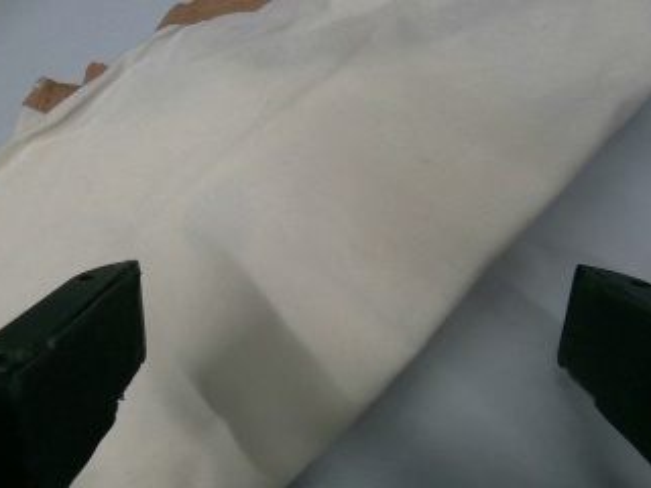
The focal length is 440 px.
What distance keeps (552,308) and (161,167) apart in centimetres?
11.5

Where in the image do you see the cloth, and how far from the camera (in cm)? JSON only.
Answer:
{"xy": [314, 214], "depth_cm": 11.5}

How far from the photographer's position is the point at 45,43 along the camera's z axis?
0.18 meters

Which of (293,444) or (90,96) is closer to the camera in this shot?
(293,444)

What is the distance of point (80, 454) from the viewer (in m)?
0.07

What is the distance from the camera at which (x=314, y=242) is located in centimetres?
11.2

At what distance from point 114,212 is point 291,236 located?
0.200 feet

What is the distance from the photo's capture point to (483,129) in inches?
4.23

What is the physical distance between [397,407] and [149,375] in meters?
0.06

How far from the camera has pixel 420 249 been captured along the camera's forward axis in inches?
4.04

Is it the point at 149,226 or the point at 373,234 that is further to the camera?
the point at 149,226

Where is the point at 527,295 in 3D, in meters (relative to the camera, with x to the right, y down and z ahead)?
(0.049, 0.013, 0.110)

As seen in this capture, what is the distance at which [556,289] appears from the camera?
10.9cm

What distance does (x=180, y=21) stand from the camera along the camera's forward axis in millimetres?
151

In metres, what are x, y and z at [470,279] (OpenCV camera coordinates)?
(0.031, 0.008, 0.096)

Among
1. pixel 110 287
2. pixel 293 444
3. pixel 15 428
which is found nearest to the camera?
pixel 15 428

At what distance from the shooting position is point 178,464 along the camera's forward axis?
0.340 feet

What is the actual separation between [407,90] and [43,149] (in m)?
0.12
